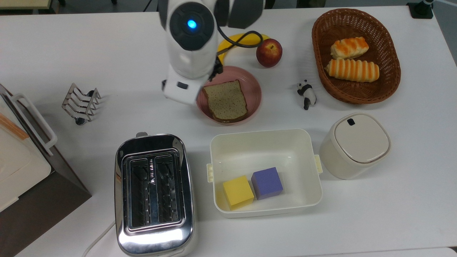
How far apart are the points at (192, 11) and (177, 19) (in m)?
0.03
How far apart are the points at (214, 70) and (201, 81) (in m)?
0.17
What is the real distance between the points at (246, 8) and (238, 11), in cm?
1.5
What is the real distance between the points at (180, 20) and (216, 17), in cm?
9.4
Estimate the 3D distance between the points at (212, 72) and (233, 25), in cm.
21.7
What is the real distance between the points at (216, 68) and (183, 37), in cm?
26.7
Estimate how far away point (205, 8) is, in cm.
47.8
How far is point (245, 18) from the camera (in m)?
0.55
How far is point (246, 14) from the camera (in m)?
0.54
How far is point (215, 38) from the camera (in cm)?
49.7
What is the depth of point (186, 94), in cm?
61.0
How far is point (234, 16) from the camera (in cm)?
54.3
